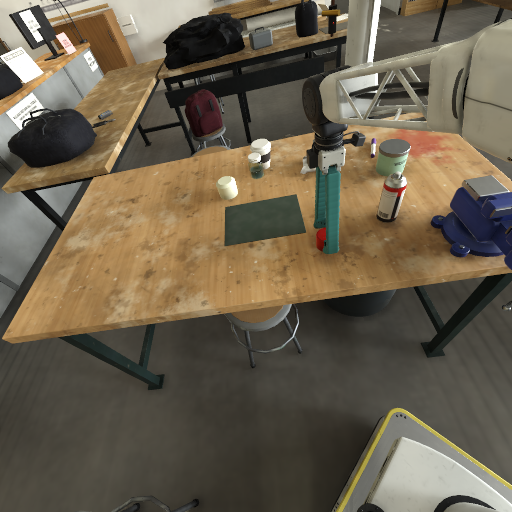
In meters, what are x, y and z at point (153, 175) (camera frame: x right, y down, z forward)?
(-0.534, -0.419, 1.382)

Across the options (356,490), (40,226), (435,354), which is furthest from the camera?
(40,226)

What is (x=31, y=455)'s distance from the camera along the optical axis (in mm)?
1442

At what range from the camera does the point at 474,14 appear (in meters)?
4.559

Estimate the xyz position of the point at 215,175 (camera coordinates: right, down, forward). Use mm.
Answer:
(-195, -388, 1278)

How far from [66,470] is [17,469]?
0.972 feet

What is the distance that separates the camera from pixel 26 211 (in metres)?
2.477

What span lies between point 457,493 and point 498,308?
1.211 metres

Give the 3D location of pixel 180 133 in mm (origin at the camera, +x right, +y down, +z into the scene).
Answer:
(-1042, -1691, 3661)

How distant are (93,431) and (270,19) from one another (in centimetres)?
538.7

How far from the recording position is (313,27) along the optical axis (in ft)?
7.953

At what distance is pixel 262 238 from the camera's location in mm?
959

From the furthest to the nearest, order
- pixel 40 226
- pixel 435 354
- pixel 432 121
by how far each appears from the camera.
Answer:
pixel 40 226
pixel 435 354
pixel 432 121

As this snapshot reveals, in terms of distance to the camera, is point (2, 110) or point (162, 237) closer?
point (162, 237)

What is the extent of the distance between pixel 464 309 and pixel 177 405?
147.1 cm

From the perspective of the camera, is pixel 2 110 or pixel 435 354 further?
pixel 2 110

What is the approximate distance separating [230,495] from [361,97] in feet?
5.131

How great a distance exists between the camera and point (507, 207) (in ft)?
2.109

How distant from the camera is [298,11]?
236.7 centimetres

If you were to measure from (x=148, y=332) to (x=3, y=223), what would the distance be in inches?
71.39

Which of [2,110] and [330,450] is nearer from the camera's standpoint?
[330,450]

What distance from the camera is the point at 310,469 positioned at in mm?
1200

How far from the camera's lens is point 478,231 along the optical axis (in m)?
0.740
